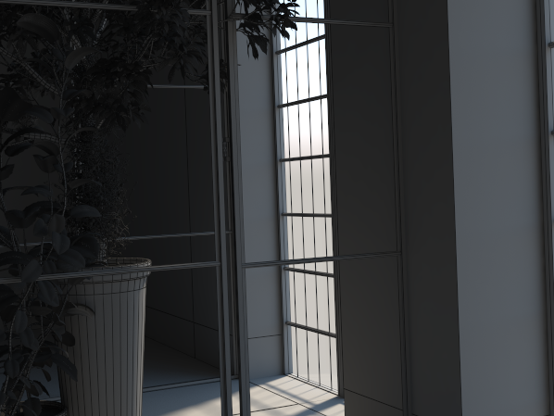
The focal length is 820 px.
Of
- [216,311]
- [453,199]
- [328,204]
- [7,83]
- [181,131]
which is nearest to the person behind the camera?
[453,199]

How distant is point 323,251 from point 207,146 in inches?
57.9

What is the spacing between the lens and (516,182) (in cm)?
397

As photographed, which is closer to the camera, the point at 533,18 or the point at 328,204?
the point at 533,18

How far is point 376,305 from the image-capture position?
4377mm

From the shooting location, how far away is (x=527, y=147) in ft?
13.1

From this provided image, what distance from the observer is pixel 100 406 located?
13.7 feet

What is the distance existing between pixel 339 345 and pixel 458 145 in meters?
2.31

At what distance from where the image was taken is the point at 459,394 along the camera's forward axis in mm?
3831

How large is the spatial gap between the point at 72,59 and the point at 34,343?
132 cm

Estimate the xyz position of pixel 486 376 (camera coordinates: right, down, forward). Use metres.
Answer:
(0.97, 0.78, 3.89)

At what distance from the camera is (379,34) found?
13.9 feet

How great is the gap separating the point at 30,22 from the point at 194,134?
3.87 metres

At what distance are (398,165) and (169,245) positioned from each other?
390 centimetres

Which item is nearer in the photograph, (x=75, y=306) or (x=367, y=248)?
(x=75, y=306)

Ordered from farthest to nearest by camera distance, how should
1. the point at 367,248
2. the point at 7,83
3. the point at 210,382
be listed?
the point at 210,382 > the point at 367,248 > the point at 7,83

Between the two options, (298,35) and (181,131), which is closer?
(298,35)

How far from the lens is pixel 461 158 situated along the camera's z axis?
12.5 feet

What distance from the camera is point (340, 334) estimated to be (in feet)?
18.7

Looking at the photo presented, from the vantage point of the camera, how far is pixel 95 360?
4156 millimetres

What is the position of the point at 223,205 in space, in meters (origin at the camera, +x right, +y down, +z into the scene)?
(-0.24, -0.01, 3.66)

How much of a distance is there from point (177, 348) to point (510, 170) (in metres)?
4.39

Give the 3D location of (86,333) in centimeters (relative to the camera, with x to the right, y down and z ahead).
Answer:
(-97, 64, 414)
